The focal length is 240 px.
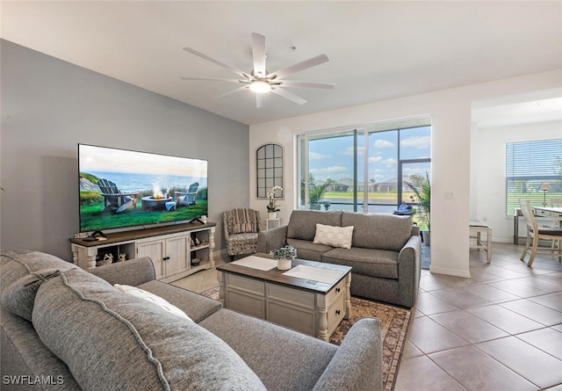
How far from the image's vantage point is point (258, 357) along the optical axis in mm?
1113

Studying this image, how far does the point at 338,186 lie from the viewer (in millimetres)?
4812

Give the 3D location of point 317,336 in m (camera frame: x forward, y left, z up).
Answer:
(1.86, -0.28, -1.09)

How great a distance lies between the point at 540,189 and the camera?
492cm

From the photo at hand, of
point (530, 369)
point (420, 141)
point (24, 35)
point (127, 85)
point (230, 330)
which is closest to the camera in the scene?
point (230, 330)

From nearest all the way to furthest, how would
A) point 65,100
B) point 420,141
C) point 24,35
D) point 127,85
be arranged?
point 24,35 < point 65,100 < point 127,85 < point 420,141

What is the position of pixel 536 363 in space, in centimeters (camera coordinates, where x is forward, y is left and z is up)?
(172, -182, -120)

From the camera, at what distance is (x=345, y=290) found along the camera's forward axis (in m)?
2.27

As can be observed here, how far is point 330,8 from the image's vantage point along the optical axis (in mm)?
1854

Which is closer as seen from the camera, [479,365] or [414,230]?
[479,365]

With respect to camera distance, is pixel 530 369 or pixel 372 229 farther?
pixel 372 229

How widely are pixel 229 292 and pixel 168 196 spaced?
5.99 feet

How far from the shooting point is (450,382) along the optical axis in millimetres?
1560

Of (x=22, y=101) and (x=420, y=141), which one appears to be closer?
(x=22, y=101)

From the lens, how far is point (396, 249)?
9.84 ft

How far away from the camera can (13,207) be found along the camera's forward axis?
7.52 ft

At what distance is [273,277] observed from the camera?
81.7 inches

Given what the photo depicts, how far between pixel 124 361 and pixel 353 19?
98.9 inches

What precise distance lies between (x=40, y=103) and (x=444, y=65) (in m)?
4.36

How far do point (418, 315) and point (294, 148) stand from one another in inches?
135

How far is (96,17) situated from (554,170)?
769cm

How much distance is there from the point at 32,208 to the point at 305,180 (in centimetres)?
390

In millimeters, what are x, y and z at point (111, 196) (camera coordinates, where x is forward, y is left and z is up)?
(2812, 1977, -10)
